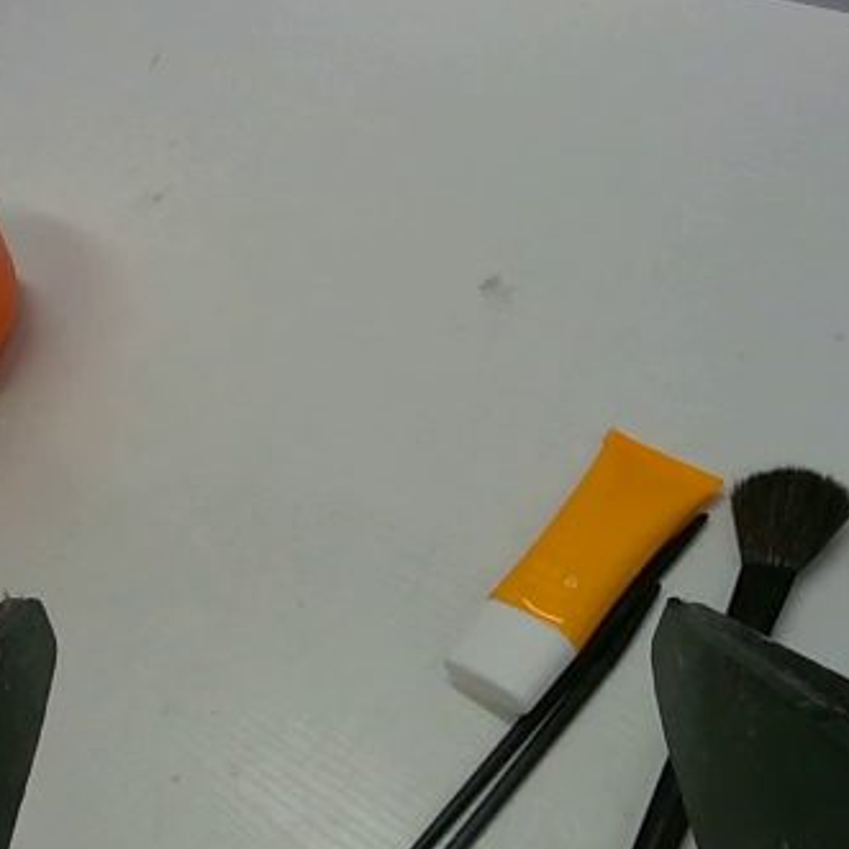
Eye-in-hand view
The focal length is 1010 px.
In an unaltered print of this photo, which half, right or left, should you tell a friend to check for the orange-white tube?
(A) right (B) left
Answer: A
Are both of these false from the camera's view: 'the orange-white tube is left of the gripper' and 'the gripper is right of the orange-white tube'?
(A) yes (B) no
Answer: A
